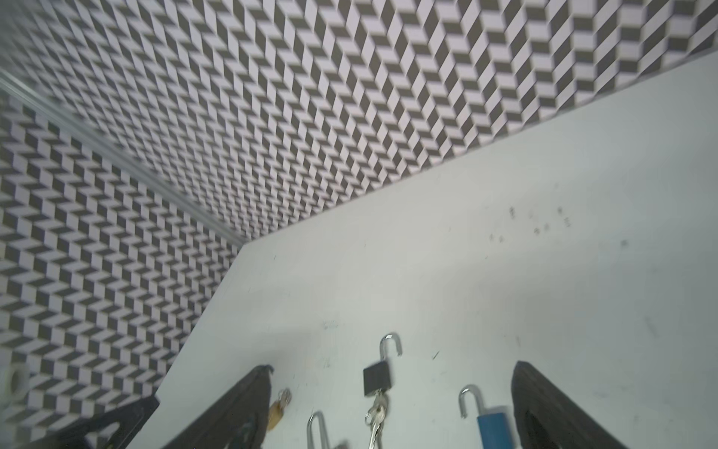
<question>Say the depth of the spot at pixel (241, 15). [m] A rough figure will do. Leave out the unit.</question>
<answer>0.38</answer>
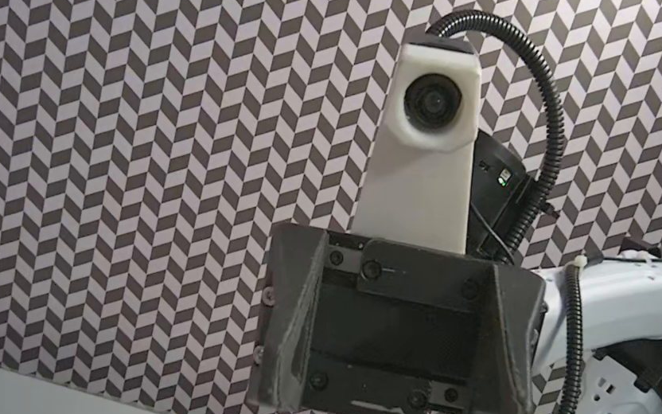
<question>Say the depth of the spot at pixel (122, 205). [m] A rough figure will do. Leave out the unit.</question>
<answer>0.76</answer>
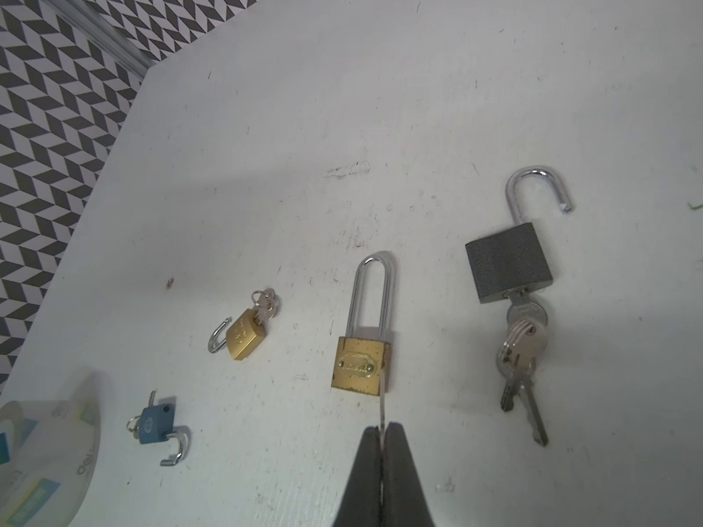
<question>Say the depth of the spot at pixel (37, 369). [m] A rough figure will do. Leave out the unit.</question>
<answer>0.40</answer>
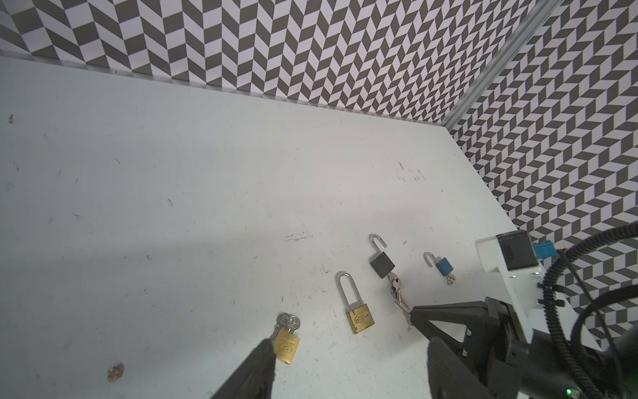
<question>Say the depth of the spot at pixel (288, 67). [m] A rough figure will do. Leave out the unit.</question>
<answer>0.49</answer>
